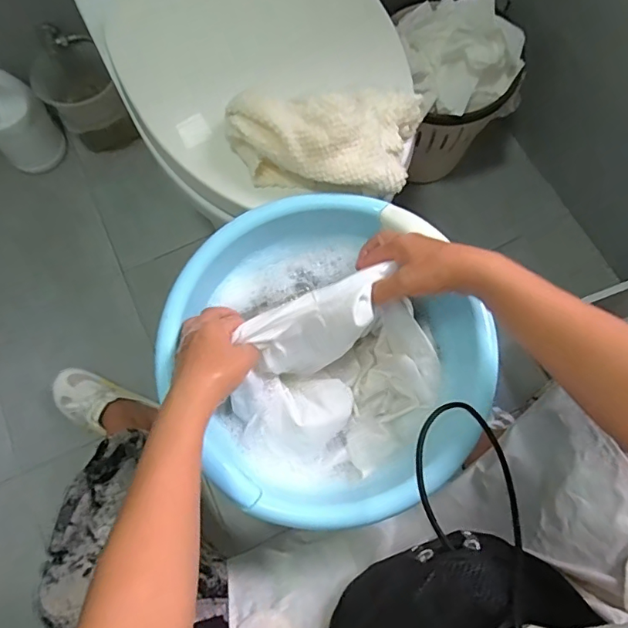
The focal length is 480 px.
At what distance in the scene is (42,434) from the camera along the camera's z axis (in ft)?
3.14

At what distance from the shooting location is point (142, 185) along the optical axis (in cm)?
106.2

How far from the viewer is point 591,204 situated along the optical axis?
0.99 m

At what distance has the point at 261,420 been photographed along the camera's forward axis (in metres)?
0.53

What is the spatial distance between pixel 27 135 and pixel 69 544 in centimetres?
86.0

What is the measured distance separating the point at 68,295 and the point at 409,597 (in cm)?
90.0

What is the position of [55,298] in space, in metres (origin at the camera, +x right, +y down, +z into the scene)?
(-0.536, -0.033, 1.002)

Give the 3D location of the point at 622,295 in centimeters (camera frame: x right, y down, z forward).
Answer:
(55.0, -3.4, 86.2)

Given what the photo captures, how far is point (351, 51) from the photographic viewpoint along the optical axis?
2.131 ft

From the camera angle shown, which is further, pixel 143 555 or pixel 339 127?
pixel 339 127

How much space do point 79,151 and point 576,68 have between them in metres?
1.04

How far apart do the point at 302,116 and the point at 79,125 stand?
0.69 metres

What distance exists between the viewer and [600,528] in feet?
1.44

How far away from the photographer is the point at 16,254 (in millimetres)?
1034

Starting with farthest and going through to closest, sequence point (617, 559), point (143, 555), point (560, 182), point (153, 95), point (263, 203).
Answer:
point (560, 182)
point (153, 95)
point (263, 203)
point (617, 559)
point (143, 555)

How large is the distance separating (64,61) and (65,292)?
17.92 inches

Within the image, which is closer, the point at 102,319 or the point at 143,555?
the point at 143,555

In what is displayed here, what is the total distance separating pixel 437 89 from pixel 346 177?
37.0 cm

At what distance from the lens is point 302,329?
19.53 inches

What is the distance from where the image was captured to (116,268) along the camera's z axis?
3.353 ft

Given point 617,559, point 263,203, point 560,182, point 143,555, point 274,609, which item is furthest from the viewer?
point 560,182

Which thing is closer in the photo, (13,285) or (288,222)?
(288,222)

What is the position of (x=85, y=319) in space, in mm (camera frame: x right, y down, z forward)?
(-473, 12, 1001)
